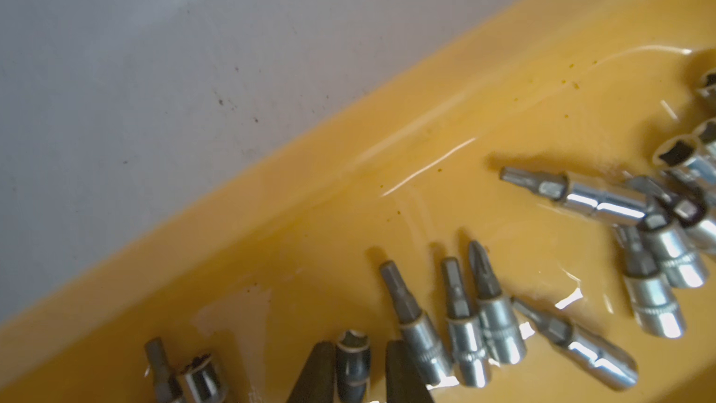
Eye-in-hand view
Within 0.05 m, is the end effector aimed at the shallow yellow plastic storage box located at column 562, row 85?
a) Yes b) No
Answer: b)
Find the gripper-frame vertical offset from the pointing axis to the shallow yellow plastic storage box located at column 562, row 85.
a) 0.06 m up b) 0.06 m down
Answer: a)
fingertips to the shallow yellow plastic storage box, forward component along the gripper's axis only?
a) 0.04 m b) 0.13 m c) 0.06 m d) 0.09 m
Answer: a)
